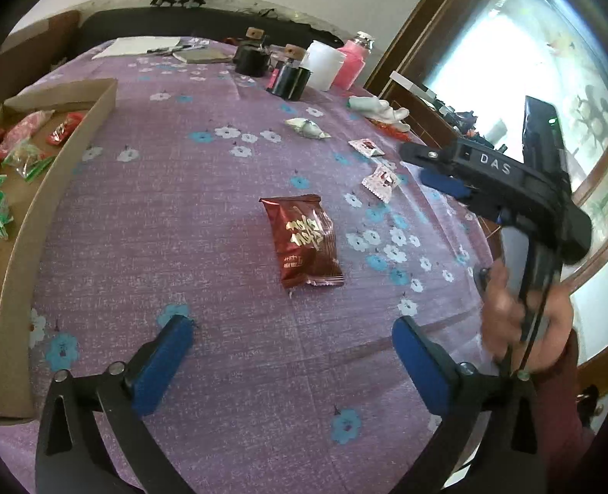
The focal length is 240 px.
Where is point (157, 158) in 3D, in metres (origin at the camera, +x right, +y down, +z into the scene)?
(-0.117, -0.072, 0.156)

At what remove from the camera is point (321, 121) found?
31.6 cm

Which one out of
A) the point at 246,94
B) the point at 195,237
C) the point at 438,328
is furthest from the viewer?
the point at 246,94

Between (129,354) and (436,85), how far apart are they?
186.4cm

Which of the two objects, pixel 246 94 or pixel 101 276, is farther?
pixel 246 94

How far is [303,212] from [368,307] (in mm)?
83

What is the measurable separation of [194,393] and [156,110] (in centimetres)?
26.1

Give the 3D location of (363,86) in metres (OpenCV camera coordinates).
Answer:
(0.459, -1.186, 1.426)

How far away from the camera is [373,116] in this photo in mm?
408

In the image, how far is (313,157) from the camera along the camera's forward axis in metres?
0.249

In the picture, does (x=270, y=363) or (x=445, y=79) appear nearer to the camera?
(x=270, y=363)

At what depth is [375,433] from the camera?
0.110 m

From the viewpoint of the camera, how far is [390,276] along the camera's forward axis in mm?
194

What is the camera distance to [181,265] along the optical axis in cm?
12.3

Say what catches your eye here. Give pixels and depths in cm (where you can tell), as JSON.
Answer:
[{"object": "purple flowered tablecloth", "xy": [196, 235], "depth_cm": 13.8}, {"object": "white cloth", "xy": [380, 108], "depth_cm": 39.4}, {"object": "silvery wrapped snack", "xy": [307, 127], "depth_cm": 26.3}, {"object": "dark red snack packet", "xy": [304, 242], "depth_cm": 14.8}, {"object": "pink bottle", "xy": [351, 65], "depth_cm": 46.1}, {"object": "cardboard box", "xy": [92, 119]}]

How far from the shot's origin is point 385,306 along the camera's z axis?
17.2 cm

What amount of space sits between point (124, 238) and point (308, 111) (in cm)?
31.2

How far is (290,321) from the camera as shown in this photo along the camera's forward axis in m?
0.134
